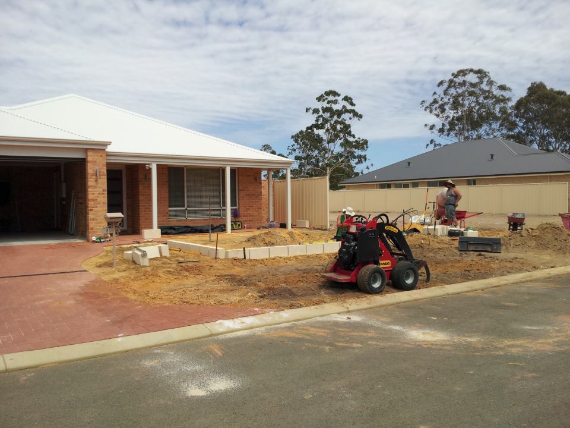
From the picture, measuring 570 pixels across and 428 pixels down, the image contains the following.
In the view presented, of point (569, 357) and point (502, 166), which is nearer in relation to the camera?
point (569, 357)

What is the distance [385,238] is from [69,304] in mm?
5106

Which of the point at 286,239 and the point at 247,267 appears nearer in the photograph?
the point at 247,267

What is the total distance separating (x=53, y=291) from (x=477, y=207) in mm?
27443

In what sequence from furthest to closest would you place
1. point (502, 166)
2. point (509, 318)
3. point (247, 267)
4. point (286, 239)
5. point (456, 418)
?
point (502, 166) → point (286, 239) → point (247, 267) → point (509, 318) → point (456, 418)

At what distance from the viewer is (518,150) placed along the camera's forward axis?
36.8m

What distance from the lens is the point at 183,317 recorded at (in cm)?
640

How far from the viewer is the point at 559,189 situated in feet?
85.8

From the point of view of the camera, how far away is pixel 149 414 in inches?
146

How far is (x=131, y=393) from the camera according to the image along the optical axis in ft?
13.4

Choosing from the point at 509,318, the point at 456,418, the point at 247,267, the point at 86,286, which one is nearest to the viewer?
the point at 456,418

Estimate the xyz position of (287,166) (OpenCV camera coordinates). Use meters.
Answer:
(0.08, -1.85, 18.52)

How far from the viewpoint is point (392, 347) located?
17.3 ft

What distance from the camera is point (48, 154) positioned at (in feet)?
44.1

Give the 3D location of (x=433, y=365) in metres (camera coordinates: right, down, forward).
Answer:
(1.47, 1.49, 4.72)

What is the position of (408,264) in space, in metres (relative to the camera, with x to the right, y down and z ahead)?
(2.09, 0.86, 8.11)

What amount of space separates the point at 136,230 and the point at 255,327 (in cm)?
1173

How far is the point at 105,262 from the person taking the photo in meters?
10.4

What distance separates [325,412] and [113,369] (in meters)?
2.23

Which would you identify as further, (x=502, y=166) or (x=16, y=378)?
(x=502, y=166)

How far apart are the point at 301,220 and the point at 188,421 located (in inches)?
626

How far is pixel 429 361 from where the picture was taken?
4.84 metres

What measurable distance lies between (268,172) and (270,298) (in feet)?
40.8
